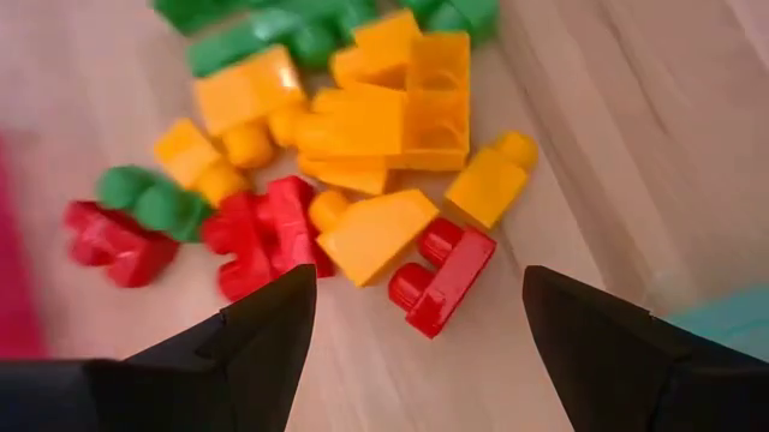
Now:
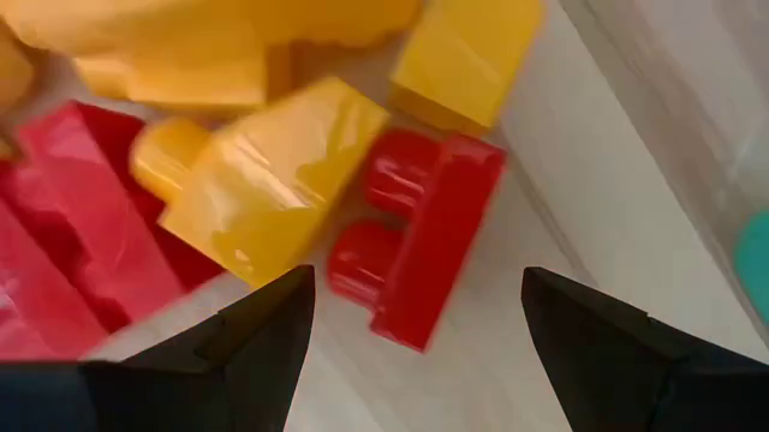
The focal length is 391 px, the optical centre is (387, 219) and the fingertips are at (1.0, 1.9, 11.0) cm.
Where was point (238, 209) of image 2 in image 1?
[355, 243]
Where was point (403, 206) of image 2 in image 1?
[438, 259]
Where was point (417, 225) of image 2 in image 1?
[442, 271]
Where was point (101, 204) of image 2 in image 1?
[292, 225]
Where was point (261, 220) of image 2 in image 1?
[364, 251]
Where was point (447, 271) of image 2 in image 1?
[453, 299]
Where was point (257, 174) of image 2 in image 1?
[368, 228]
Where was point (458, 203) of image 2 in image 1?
[466, 264]
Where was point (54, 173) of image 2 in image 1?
[276, 205]
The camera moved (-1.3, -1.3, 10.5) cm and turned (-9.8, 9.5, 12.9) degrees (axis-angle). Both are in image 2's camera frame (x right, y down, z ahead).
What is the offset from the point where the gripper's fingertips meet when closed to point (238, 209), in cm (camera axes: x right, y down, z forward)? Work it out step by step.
Match in image 1: (355, 243)
Lens distortion: small
With the camera's turn undone = (355, 243) rotated by (9.8, -9.5, -12.9) degrees = (287, 190)
Shift in x = 287 − 238 = 49 px
Pixels from centre = 287 − 387 = -100 px
Depth = (focal length × move right − pixels from centre × move ahead) / shift = (391 × (-1.3) − (-100) × 10.5) / 49 = (-508.3 − (-1050)) / 49 = 541.7 / 49 = 11.1 cm
Right of the camera = (x − centre x) × depth / focal length = (238 − 387) × 11.1 / 391 = -4.2 cm
Down from the camera = (y − centre y) × depth / focal length = (209 − 219) × 11.1 / 391 = -0.3 cm
Offset = (right, down, depth) − fingertips = (-4.2, -0.3, 11.1) − (1.0, 1.9, 11.0) = (-5.2, -2.2, 0.1) cm
Between the fingers? no
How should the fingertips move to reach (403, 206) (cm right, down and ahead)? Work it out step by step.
Match in image 1: (438, 259)
Lens distortion: small
With the camera's turn undone = (438, 259) rotated by (9.8, -9.5, -12.9) degrees = (373, 187)
Shift in x = 373 − 403 = -30 px
Pixels from centre = 373 − 387 = -14 px
Depth = (focal length × move right − pixels from centre × move ahead) / shift = (391 × (-1.3) − (-14) × 10.5) / (-30) = (-508.3 − (-147)) / (-30) = -361.3 / (-30) = 12.0 cm
Right of the camera = (x − centre x) × depth / focal length = (403 − 387) × 12.0 / 391 = 0.5 cm
Down from the camera = (y − centre y) × depth / focal length = (206 − 219) × 12.0 / 391 = -0.4 cm
Offset = (right, down, depth) − fingertips = (0.5, -0.4, 12.0) − (1.0, 1.9, 11.0) = (-0.5, -2.3, 1.0) cm
Between the fingers? no
